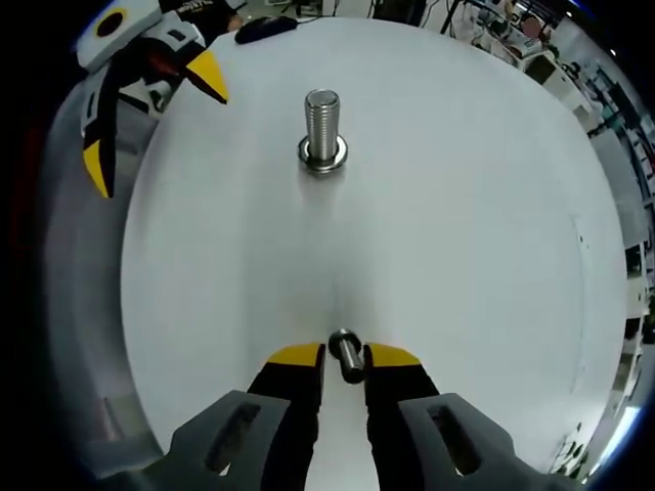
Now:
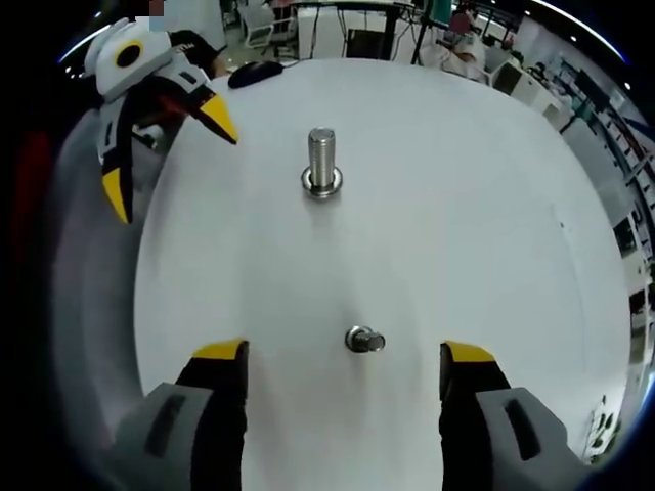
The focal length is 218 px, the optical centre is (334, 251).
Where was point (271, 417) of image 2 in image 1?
hidden
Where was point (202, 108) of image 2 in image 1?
[188, 66]
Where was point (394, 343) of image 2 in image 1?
hidden
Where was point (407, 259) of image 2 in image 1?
[412, 255]
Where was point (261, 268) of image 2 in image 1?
[247, 250]
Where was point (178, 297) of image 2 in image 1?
[163, 274]
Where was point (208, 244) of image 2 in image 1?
[194, 219]
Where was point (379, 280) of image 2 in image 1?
[376, 276]
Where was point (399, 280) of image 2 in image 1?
[399, 279]
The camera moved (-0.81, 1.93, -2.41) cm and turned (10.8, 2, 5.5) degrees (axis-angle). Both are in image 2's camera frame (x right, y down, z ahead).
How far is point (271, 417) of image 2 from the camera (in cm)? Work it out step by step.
Match in image 1: hidden, so can't triangulate
Estimated depth ≈ 12.3 cm
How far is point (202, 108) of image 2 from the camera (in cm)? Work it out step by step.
Match in image 1: (188, 66)
Lens distortion: too large to triangulate
Estimated depth ≈ 12.3 cm
